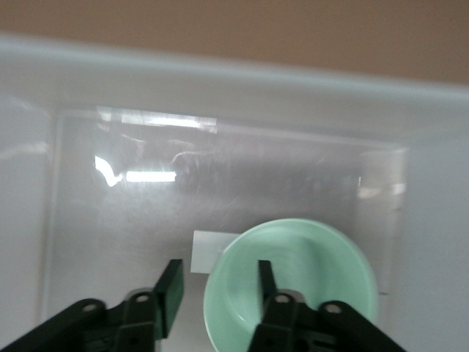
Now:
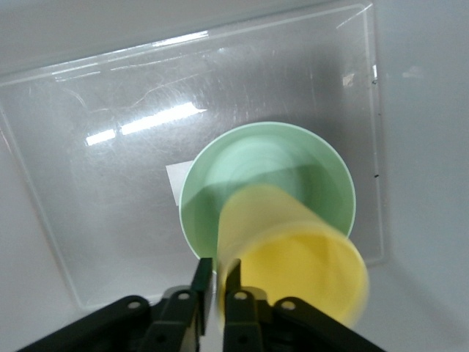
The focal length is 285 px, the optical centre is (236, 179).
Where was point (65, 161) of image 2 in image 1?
[98, 198]
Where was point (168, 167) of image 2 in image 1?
[196, 232]
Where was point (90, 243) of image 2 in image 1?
[86, 287]
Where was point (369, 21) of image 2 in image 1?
[402, 161]
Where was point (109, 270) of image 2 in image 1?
hidden
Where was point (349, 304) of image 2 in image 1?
out of view
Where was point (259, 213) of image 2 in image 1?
hidden
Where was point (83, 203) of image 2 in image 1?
[98, 243]
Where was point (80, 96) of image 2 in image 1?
[140, 144]
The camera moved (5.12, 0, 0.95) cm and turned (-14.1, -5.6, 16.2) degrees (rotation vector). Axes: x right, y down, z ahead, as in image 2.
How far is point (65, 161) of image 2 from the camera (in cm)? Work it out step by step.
Match in image 1: (98, 198)
Lens distortion: small
With the camera's turn undone = (98, 198) rotated by (14.1, 5.6, -16.2) degrees = (131, 162)
Disparity in x = 131 − 65 = 66 px
Pixels from centre = 131 − 236 = -105 px
Depth = (focal length × move right − pixels from centre × move ahead) ÷ disparity = (285 × 5.12 − (-105) × 0.95) ÷ 66 = (1459.2 − (-99.75)) ÷ 66 = 1558.95 ÷ 66 = 23.6 cm
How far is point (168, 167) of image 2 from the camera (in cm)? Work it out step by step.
Match in image 1: (196, 232)
Lens distortion: small
With the camera's turn undone = (196, 232) rotated by (14.1, 5.6, -16.2) degrees = (231, 167)
Disparity in x = 231 − 168 = 63 px
Pixels from centre = 231 − 236 = -5 px
Depth = (focal length × move right − pixels from centre × move ahead) ÷ disparity = (285 × 5.12 − (-5) × 0.95) ÷ 63 = (1459.2 − (-4.75)) ÷ 63 = 1463.95 ÷ 63 = 23.2 cm
